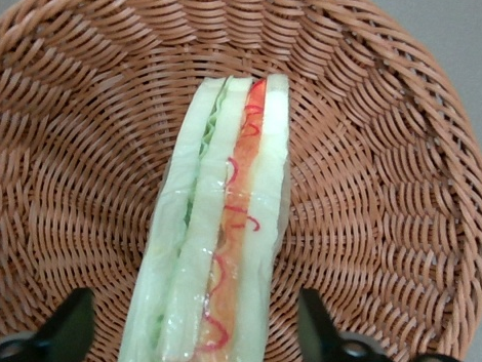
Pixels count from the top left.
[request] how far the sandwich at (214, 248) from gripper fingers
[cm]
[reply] About 3.1 cm.
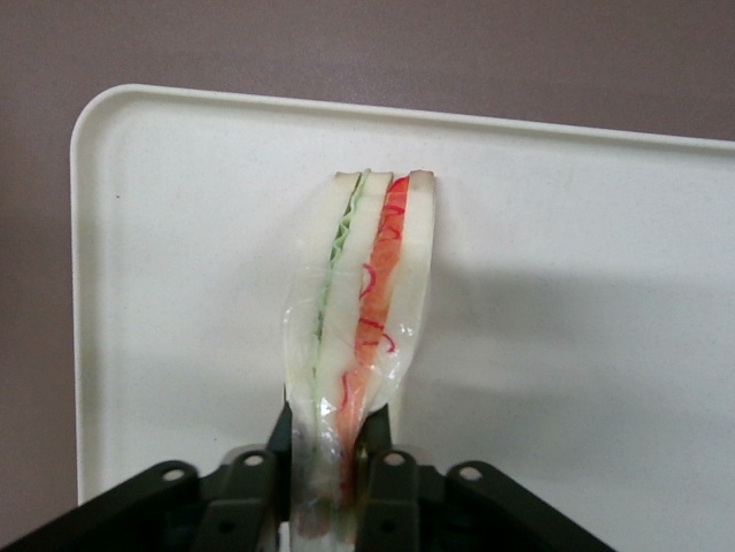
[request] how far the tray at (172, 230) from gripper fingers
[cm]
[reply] About 13.0 cm.
